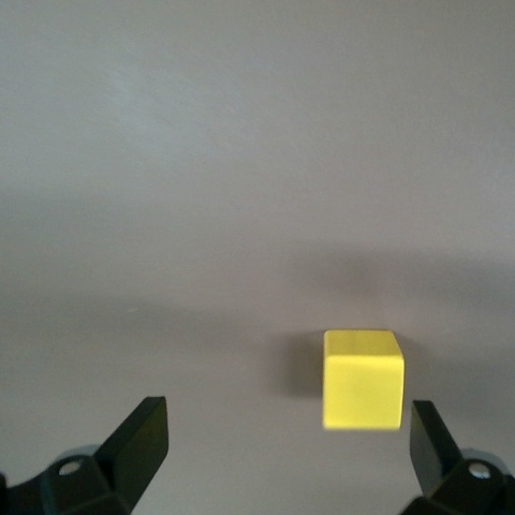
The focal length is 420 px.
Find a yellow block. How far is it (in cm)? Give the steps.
Pixel: (363, 378)
Edge pixels: (363, 329), (363, 429)
Size in pixels = 429 - 329 = 100 px
True size ≈ 6.7 cm
Depth = focal length * true size / size in pixels = 420 * 6.7 / 100 = 28.1 cm
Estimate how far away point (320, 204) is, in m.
0.288
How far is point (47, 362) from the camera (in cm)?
31.2
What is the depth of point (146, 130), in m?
0.281
